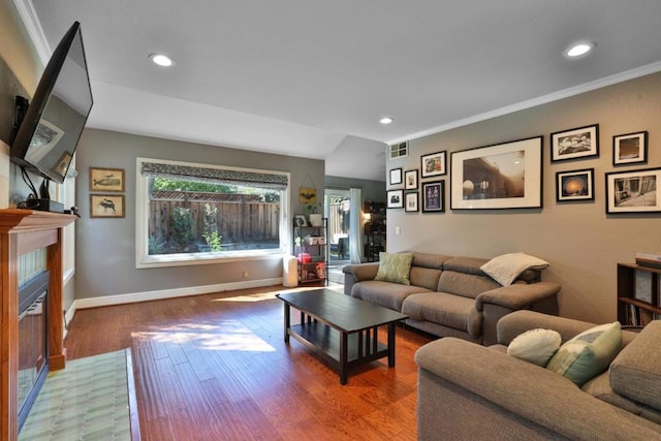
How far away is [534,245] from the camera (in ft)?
10.1

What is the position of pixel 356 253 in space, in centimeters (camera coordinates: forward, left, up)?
(839, -71, -89)

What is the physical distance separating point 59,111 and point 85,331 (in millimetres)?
2638

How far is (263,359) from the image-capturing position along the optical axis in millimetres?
2684

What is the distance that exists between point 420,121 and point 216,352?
3308mm

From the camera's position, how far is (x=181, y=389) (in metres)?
2.21

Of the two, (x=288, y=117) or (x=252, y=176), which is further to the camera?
(x=252, y=176)

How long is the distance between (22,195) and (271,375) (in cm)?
202

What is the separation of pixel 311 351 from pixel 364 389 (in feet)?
2.41

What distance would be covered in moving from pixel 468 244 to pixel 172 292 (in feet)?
13.8

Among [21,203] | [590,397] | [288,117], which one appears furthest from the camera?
[288,117]

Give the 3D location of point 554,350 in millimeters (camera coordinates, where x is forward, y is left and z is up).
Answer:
(1327, -957, -557)

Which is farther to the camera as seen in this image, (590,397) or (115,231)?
(115,231)

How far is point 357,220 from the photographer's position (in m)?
8.38

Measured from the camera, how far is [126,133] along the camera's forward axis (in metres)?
4.32

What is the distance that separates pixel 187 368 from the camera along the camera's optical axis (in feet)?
8.27

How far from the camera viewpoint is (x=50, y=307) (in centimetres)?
237

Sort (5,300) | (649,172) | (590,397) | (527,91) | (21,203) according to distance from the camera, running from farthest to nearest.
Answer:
(527,91), (649,172), (21,203), (5,300), (590,397)

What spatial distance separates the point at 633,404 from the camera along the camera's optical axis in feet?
3.26

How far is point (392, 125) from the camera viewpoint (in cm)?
388

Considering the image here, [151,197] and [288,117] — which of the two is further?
[151,197]

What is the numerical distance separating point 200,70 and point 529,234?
3.37 m

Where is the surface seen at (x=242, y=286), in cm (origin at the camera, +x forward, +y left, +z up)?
(526, 150, -112)
